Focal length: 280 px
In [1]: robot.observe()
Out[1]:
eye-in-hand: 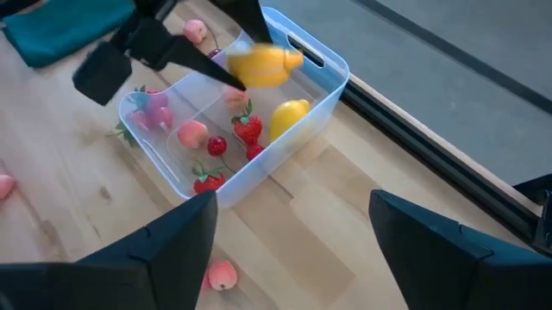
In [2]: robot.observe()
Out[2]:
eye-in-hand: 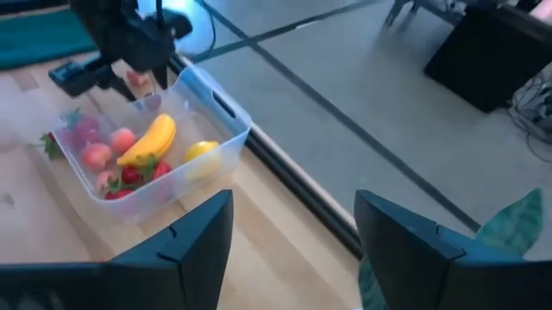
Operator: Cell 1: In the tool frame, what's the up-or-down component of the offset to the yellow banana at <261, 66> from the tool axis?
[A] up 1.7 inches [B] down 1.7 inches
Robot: [A] up 1.7 inches
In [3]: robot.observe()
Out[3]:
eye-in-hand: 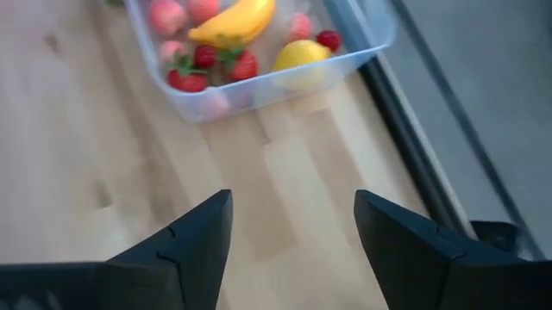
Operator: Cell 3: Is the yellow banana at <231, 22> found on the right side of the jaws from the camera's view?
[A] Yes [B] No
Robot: [B] No
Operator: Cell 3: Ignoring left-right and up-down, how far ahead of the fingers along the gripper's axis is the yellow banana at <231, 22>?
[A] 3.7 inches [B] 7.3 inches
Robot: [B] 7.3 inches
